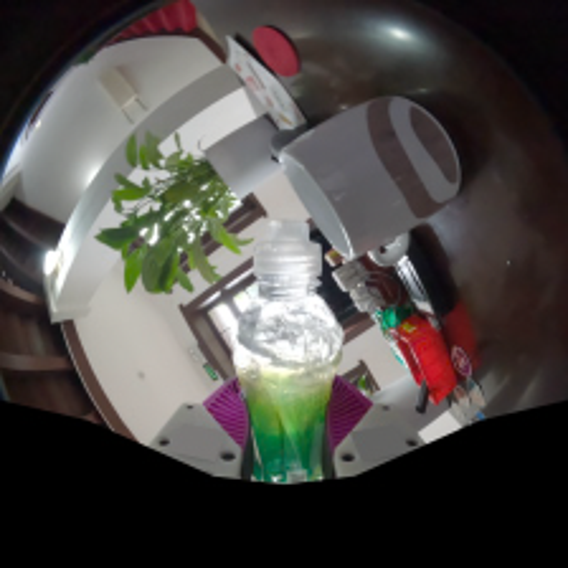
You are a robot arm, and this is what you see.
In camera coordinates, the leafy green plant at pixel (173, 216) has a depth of 47 cm.
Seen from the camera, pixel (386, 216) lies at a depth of 11 cm.
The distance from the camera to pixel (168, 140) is 83 cm.
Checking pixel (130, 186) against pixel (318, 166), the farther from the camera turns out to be pixel (130, 186).
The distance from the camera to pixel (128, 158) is 41 cm.
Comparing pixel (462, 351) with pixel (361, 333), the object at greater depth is pixel (361, 333).
